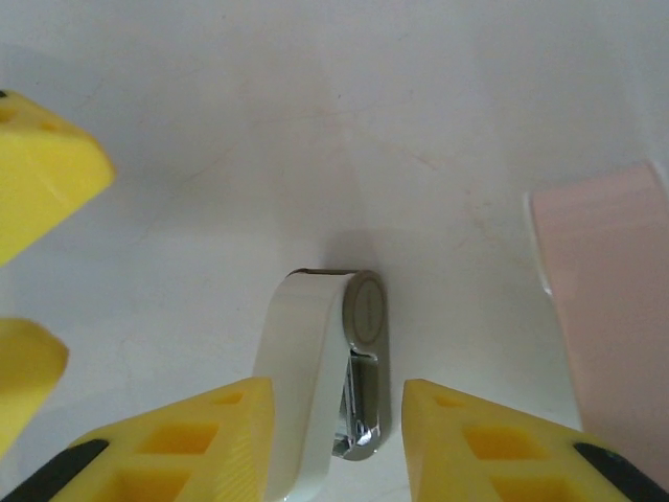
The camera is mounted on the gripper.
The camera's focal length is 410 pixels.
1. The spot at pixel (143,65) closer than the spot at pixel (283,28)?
no
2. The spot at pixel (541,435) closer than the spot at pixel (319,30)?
yes
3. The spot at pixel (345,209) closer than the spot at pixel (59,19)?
yes
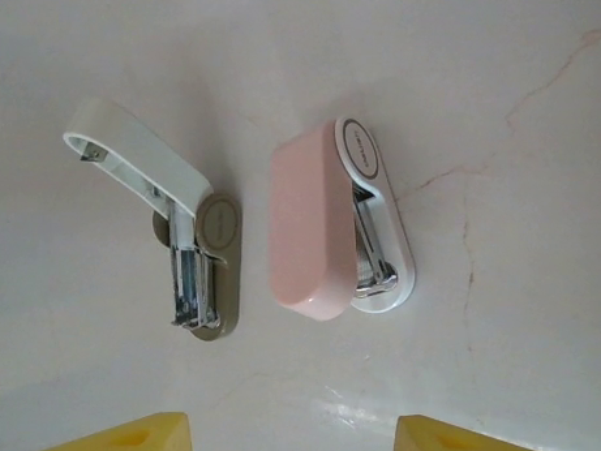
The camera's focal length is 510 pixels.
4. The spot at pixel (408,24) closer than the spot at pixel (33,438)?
yes
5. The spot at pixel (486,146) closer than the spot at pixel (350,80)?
yes
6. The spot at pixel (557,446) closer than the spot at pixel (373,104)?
yes
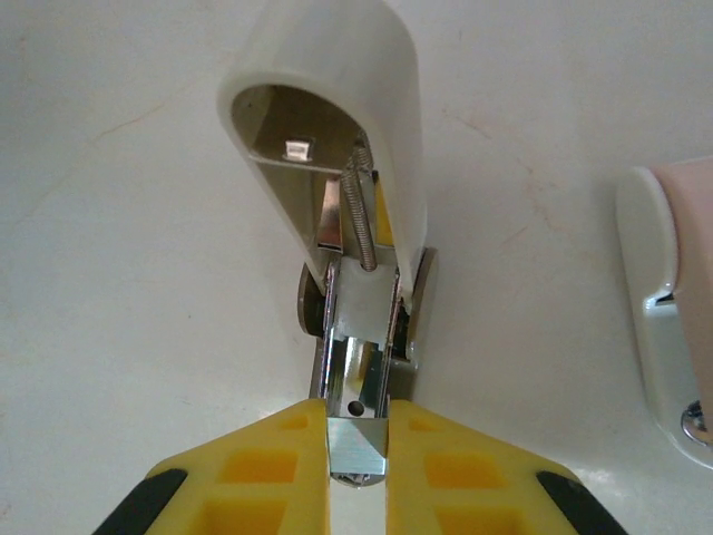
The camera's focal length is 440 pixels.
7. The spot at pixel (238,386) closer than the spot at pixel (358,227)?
no
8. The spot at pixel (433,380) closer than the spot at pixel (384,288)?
no
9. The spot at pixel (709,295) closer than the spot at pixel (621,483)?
yes
